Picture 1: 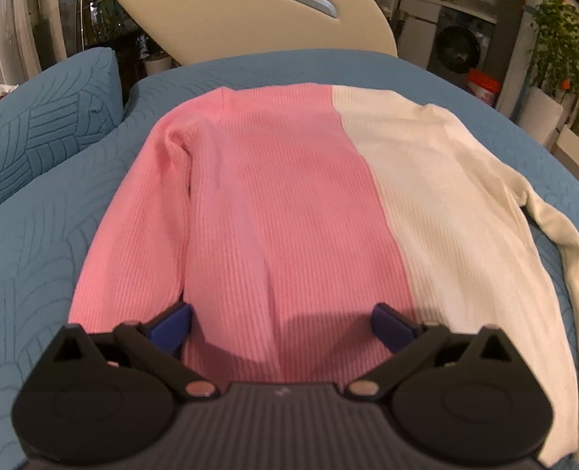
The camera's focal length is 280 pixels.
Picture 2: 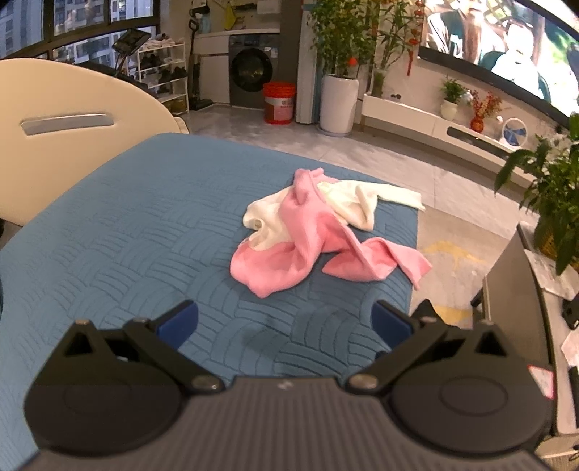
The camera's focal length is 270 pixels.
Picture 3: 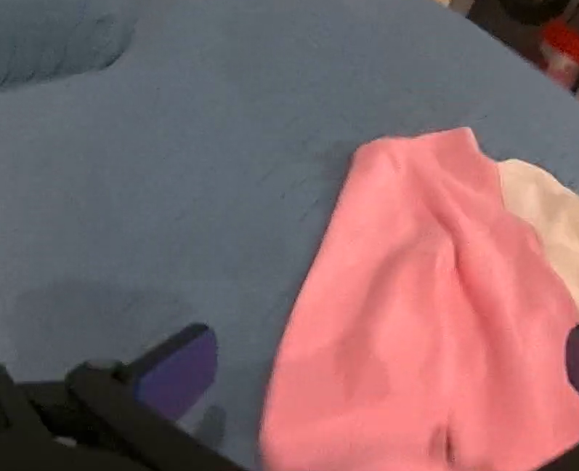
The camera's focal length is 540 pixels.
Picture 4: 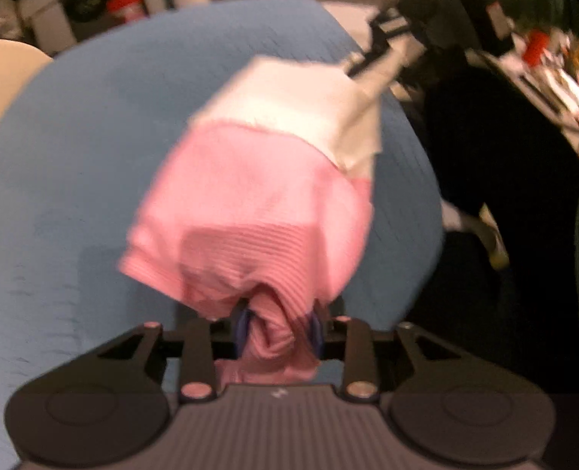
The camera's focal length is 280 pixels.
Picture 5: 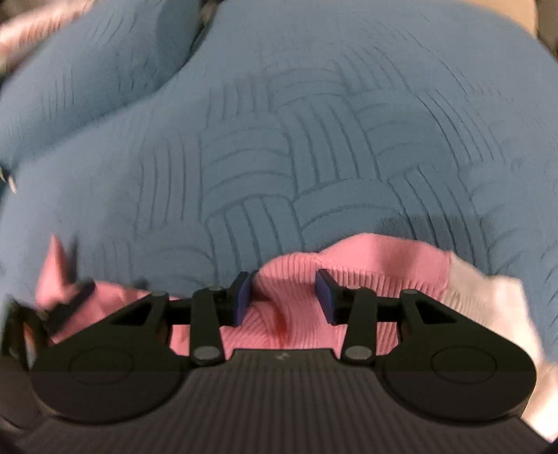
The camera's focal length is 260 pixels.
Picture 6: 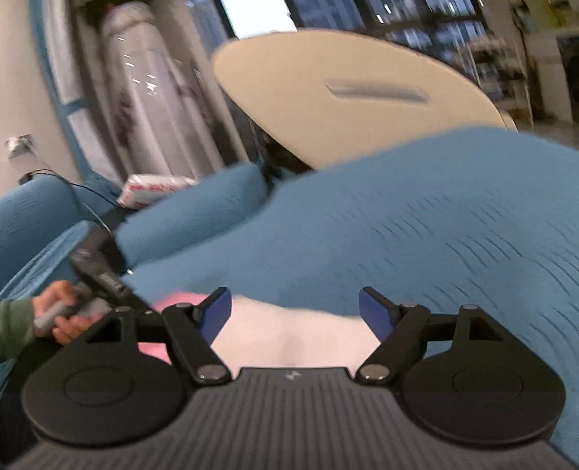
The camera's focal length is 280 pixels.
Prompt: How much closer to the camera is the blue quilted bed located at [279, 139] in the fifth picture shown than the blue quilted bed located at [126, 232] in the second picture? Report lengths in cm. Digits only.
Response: 26.2

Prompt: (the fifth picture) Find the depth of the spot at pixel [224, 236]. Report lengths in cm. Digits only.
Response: 21.6

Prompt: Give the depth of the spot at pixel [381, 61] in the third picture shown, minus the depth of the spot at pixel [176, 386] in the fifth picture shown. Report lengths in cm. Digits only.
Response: 60.0

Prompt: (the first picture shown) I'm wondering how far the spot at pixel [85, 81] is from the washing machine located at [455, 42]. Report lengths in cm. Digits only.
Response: 258.0

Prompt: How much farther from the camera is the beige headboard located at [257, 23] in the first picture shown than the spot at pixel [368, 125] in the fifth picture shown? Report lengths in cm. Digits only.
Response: 37.2

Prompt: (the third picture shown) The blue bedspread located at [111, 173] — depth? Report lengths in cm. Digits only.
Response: 34.1

